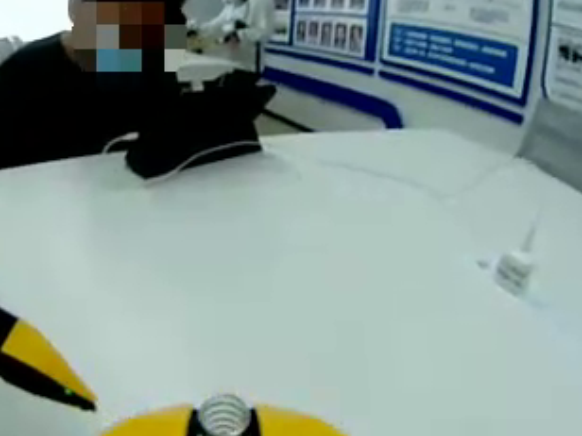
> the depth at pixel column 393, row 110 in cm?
That's 273 cm.
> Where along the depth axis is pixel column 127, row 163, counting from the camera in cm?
The camera is 54 cm from pixel column 127, row 163.
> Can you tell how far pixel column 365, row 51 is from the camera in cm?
Around 280 cm.
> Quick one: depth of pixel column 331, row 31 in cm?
Depth: 307 cm.
